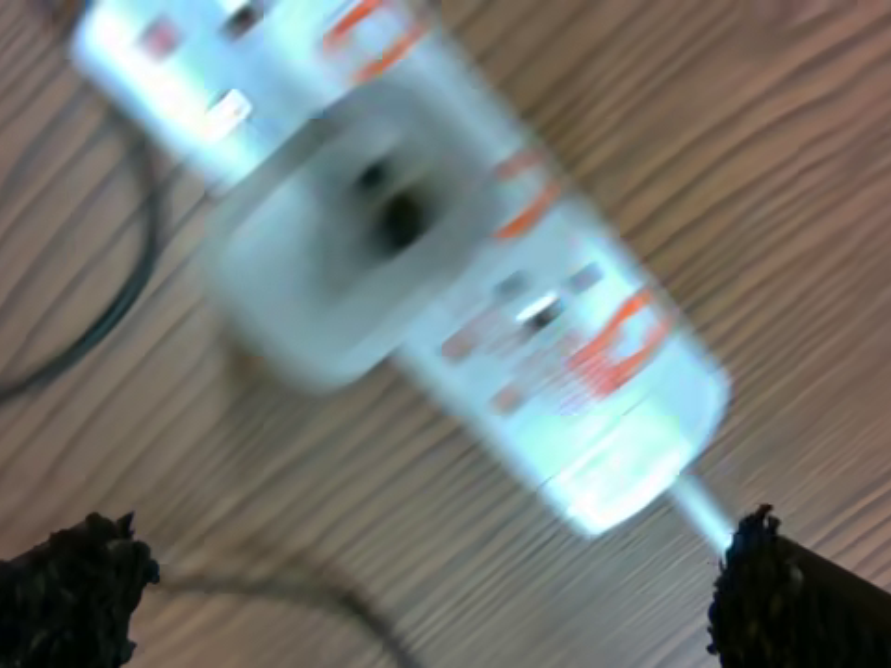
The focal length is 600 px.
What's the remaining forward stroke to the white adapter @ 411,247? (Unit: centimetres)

Roughly 5.5 centimetres.

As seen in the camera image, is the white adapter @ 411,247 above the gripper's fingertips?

Yes.

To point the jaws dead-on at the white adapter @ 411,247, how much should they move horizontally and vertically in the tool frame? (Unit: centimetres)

0.6 centimetres to the left; 3.3 centimetres up.

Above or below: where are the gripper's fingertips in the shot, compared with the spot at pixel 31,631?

Above.

